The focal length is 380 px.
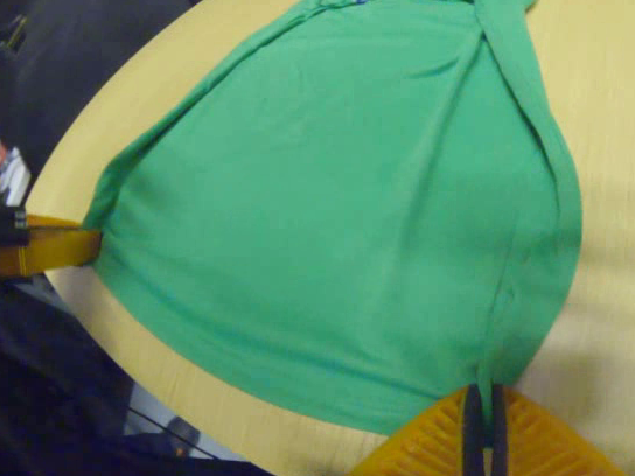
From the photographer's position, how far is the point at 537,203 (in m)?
0.150

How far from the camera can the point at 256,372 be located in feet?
0.578

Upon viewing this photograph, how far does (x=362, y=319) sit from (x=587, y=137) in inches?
6.24

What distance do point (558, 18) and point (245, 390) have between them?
36.8cm

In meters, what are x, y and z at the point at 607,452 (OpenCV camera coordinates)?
(0.098, 0.100, 0.090)

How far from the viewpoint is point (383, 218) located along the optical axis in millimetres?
180

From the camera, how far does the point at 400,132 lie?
203 millimetres

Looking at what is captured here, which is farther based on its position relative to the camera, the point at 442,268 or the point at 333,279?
the point at 333,279

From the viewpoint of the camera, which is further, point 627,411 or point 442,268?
point 442,268

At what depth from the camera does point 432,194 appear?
175mm

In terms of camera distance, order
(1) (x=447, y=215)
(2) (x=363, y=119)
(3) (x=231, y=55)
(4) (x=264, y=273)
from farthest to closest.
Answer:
1. (3) (x=231, y=55)
2. (2) (x=363, y=119)
3. (4) (x=264, y=273)
4. (1) (x=447, y=215)

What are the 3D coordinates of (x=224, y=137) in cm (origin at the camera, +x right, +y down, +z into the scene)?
(-7.7, -8.2, 27.4)

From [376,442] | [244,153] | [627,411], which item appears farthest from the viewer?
[244,153]

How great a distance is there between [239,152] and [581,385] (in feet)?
0.824

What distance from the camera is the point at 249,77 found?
0.307 m

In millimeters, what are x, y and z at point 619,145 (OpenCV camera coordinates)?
(152, -58, 143)

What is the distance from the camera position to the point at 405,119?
207 millimetres

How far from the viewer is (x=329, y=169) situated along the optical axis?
212mm

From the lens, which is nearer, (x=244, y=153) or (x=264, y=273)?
(x=264, y=273)

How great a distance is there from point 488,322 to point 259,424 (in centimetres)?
12.4

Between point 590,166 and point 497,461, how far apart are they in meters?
0.160

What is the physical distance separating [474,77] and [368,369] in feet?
0.664

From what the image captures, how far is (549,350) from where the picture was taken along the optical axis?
12.1cm
